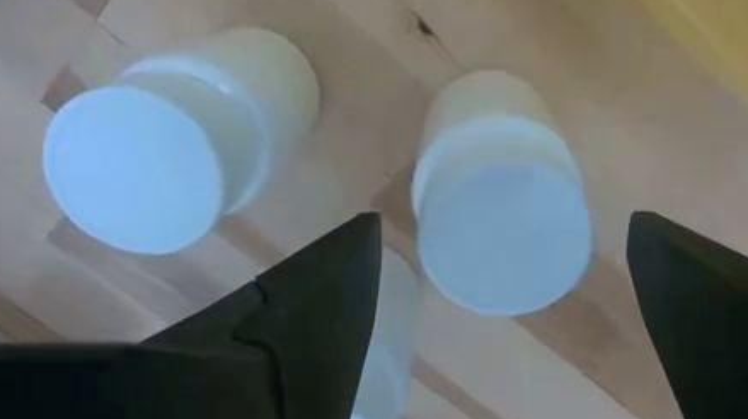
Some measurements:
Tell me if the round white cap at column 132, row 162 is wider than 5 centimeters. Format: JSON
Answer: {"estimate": false}
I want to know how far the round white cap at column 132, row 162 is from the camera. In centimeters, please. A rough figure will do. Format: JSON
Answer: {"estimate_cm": 10}
